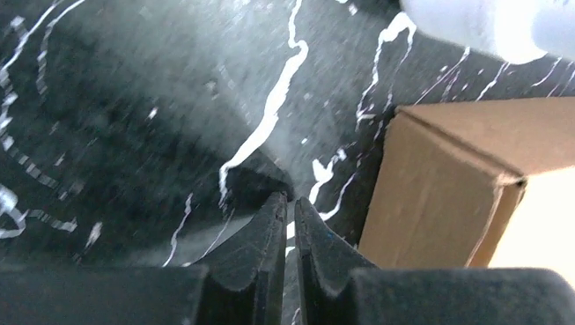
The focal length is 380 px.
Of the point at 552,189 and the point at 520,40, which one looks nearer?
the point at 520,40

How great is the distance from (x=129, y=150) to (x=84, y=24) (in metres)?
0.037

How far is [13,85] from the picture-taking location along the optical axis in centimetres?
9.3

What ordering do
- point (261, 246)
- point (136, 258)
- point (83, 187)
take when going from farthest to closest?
point (136, 258) → point (83, 187) → point (261, 246)

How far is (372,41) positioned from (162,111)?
0.077 metres

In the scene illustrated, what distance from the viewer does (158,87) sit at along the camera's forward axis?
110mm

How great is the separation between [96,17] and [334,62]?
0.075m

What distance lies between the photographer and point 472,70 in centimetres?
17.0

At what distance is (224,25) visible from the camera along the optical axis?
110mm

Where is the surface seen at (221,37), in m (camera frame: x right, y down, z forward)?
(-0.019, -0.037, 0.111)

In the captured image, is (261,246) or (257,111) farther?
(257,111)

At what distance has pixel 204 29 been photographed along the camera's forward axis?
0.108 meters

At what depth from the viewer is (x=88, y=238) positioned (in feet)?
0.400

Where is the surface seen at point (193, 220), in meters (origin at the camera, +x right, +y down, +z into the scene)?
(-0.034, 0.021, 0.137)

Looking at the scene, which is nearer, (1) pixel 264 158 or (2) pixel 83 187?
(2) pixel 83 187

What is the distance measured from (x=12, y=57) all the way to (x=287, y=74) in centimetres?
7.5

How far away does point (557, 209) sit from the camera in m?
0.135

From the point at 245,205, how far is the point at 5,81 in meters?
0.083

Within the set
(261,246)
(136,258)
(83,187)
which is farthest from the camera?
(136,258)

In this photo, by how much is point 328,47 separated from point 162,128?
0.061 meters

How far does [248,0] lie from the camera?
0.359 feet

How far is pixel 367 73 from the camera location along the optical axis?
143 mm

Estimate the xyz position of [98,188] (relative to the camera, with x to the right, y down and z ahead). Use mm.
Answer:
(-57, 8, 115)
